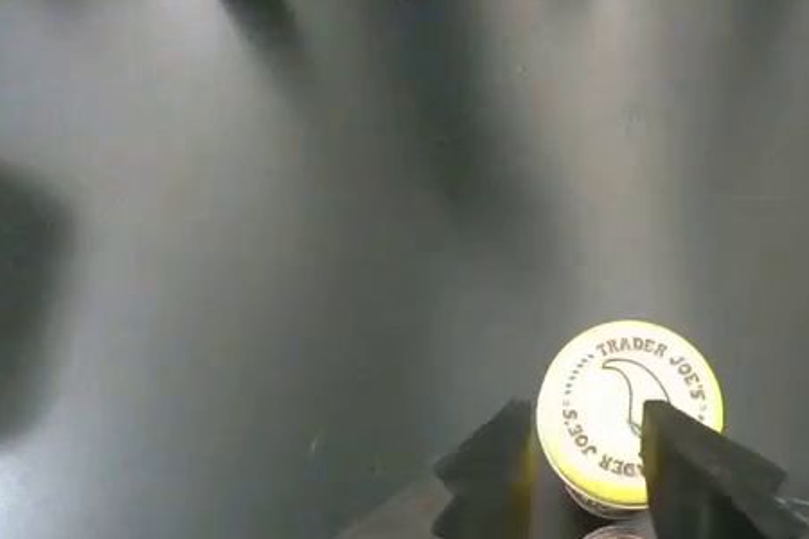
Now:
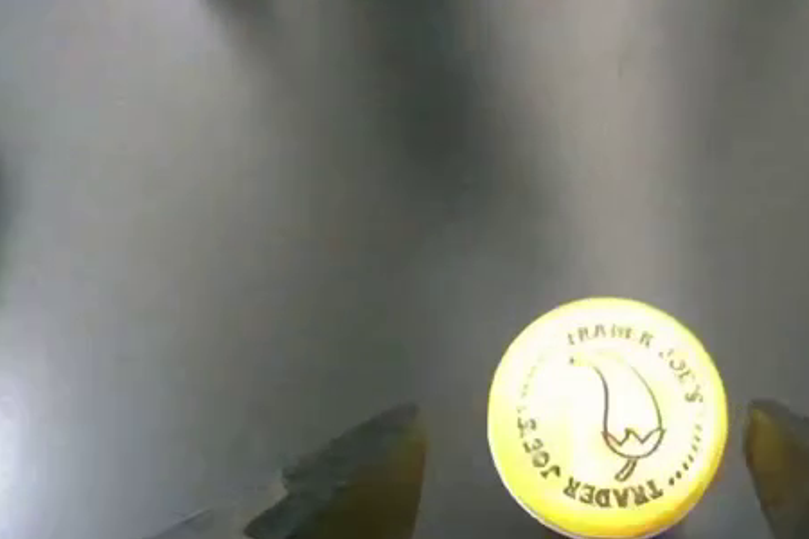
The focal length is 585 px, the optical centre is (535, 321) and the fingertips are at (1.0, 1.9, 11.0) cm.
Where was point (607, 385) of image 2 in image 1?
[631, 385]
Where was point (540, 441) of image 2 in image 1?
[580, 427]
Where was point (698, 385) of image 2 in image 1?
[700, 385]
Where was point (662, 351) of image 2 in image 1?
[673, 358]
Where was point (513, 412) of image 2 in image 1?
[559, 405]
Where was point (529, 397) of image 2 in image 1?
[572, 394]
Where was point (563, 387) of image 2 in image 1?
[598, 386]
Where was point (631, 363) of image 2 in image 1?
[649, 368]
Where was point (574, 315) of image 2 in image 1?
[605, 331]
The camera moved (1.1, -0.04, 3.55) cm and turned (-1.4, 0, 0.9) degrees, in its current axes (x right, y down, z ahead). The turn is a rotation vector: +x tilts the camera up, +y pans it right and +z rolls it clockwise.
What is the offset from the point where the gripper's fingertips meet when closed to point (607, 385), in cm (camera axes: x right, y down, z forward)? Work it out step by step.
In image 1: (631, 385)
Lens distortion: small
Without the rotation = (631, 385) rotated by (1.4, 0, -0.9) degrees = (632, 369)
Parallax in x = 632 - 607 = 25 px
Pixels from centre = 632 - 535 = 97 px
Depth = (focal length * move right - pixels from centre * move ahead) / parallax = (585 * 1.1 - 97 * 3.55) / 25 = (643.5 - 344.35) / 25 = 299.15 / 25 = 12.0 cm
Right of the camera = (x - centre x) * depth / focal length = (607 - 535) * 12.0 / 585 = 1.5 cm
Down from the camera = (y - centre y) * depth / focal length = (385 - 321) * 12.0 / 585 = 1.3 cm
Offset = (right, down, depth) - fingertips = (1.5, 1.3, 12.0) - (1.0, 1.9, 11.0) = (0.5, -0.6, 1.0) cm
Is that point where the fingertips would close? maybe
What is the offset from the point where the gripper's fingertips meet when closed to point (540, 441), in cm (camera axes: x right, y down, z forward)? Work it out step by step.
In image 1: (580, 427)
Lens distortion: small
Without the rotation = (580, 427) rotated by (1.4, 0, -0.9) degrees = (581, 412)
Parallax in x = 581 - 540 = 41 px
Pixels from centre = 581 - 535 = 46 px
Depth = (focal length * move right - pixels from centre * move ahead) / parallax = (585 * 1.1 - 46 * 3.55) / 41 = (643.5 - 163.3) / 41 = 480.2 / 41 = 11.7 cm
Right of the camera = (x - centre x) * depth / focal length = (540 - 535) * 11.7 / 585 = 0.1 cm
Down from the camera = (y - centre y) * depth / focal length = (441 - 321) * 11.7 / 585 = 2.4 cm
Offset = (right, down, depth) - fingertips = (0.1, 2.4, 11.7) - (1.0, 1.9, 11.0) = (-0.9, 0.5, 0.7) cm
Is that point where the fingertips would close? maybe
